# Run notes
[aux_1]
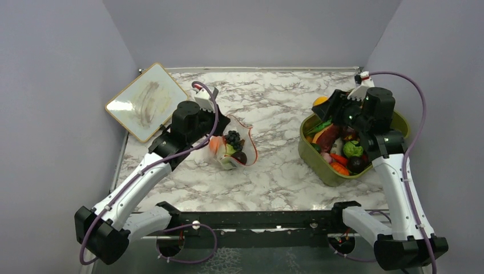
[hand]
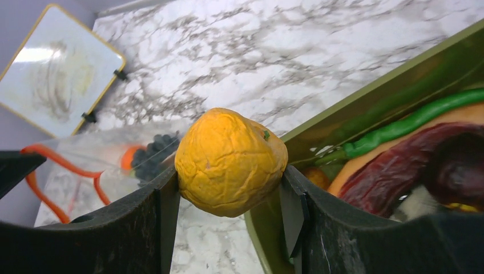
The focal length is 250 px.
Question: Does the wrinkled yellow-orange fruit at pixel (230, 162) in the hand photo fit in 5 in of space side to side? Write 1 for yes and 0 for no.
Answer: 1

